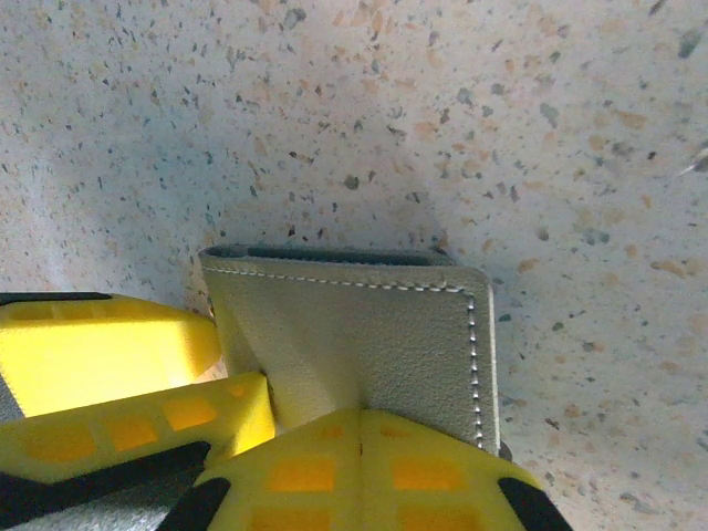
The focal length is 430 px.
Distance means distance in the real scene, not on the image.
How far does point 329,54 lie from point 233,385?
7.8 centimetres

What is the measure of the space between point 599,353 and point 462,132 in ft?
0.161

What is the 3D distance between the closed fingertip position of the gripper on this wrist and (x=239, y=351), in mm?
43

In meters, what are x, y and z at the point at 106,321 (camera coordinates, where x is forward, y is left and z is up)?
(0.124, 0.072, -0.015)

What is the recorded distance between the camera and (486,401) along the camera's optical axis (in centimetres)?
8.2

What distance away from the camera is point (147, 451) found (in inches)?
3.00

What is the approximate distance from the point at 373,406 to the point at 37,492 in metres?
0.061

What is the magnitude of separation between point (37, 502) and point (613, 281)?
0.324 feet

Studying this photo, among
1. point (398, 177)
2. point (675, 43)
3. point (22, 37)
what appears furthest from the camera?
point (22, 37)

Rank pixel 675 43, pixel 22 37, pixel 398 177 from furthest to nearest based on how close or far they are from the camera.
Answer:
pixel 22 37, pixel 398 177, pixel 675 43

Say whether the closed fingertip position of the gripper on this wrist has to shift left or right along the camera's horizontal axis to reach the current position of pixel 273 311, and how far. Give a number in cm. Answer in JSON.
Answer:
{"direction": "left", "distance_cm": 2.1}

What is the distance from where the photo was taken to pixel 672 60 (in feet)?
0.205

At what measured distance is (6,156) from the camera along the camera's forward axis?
183mm

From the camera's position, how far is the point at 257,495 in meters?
0.060

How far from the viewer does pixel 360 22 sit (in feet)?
0.278

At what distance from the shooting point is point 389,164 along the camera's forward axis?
0.300 feet

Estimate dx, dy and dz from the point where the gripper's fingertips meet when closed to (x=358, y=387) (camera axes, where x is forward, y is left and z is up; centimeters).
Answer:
(0.4, 0.1, 0.8)

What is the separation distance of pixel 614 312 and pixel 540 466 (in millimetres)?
41

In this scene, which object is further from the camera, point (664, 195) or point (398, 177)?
point (398, 177)

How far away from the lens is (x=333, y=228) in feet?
0.343

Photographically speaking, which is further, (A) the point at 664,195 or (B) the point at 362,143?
(B) the point at 362,143

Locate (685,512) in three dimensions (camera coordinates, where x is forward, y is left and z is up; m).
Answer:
(0.082, -0.063, -0.046)

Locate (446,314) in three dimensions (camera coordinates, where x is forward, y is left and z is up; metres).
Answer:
(0.079, -0.017, -0.008)

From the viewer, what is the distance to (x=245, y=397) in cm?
10.1

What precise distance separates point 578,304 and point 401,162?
0.044 metres

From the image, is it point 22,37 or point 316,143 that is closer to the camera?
point 316,143

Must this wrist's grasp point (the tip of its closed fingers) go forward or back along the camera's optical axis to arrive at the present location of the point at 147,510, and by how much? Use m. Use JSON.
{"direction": "back", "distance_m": 0.020}
